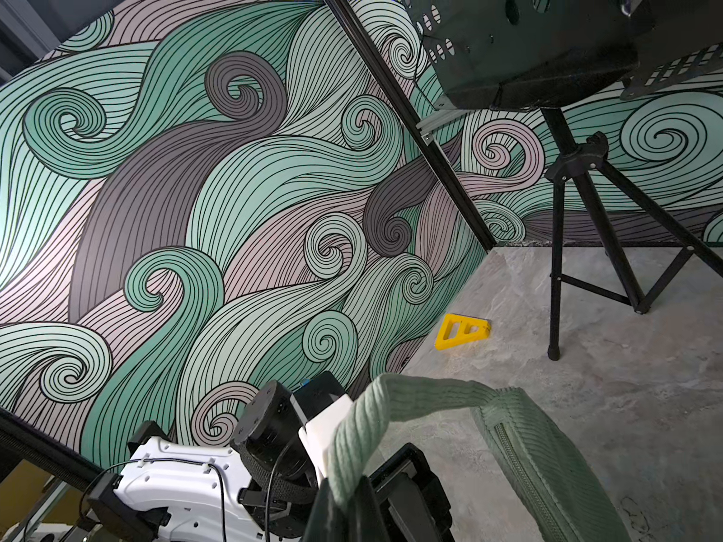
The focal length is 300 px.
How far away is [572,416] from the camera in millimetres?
495

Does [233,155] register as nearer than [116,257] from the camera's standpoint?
No

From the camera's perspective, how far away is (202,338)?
2.093 ft

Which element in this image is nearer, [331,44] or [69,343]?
[69,343]

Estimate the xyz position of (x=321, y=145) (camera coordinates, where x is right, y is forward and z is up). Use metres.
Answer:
(-0.100, 0.733, 0.286)

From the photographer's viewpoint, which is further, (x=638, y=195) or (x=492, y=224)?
(x=492, y=224)

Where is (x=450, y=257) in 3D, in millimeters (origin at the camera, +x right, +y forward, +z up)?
(269, 958, 39)

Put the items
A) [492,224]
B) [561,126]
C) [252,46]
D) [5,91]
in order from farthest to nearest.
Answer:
1. [492,224]
2. [252,46]
3. [5,91]
4. [561,126]

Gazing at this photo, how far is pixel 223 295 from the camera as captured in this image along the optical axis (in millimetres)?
653

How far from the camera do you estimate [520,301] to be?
2.322ft

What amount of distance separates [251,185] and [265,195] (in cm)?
3.6

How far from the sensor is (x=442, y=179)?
2.967ft

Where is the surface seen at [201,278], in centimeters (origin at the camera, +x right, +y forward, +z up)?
(-34.5, 62.9, -1.6)

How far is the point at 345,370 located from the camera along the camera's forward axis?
813 millimetres

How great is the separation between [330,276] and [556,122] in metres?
0.527

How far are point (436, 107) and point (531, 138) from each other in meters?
0.226

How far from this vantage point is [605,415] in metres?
0.471

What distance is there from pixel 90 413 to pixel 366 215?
711 millimetres

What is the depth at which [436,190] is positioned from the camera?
903mm

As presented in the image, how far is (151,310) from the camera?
59.2cm

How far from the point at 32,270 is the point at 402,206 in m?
0.804

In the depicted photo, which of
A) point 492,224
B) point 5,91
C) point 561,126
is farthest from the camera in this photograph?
point 492,224

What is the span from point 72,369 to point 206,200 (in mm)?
393
